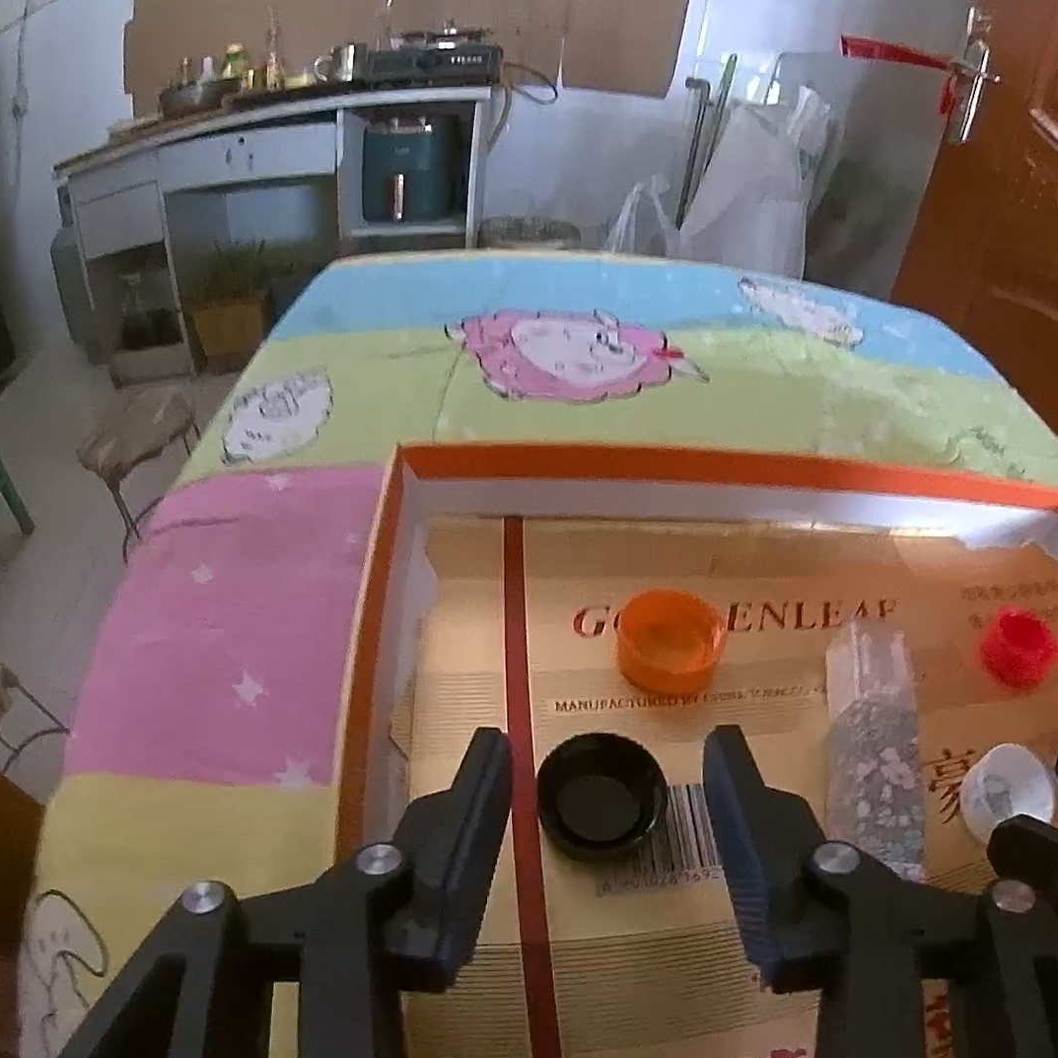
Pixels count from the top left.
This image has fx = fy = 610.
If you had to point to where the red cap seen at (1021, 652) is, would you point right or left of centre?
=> Right
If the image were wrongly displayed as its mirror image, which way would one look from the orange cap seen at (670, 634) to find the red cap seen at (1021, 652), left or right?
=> Left
